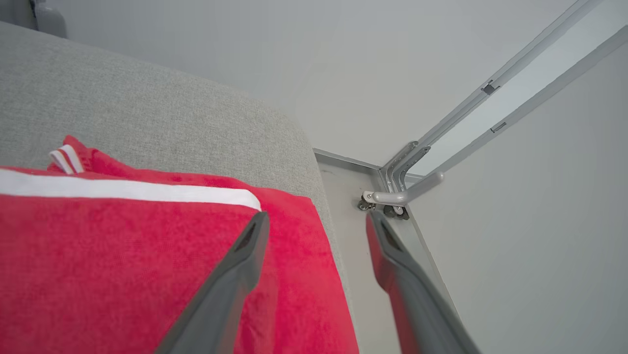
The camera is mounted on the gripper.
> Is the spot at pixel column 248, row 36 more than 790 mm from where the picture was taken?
No.
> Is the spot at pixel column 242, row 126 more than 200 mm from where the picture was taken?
Yes.
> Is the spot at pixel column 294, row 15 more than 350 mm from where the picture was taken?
Yes.
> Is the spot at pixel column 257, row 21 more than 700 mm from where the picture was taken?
No.
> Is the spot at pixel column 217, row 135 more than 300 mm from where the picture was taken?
No.
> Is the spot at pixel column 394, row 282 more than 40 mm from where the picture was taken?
Yes.
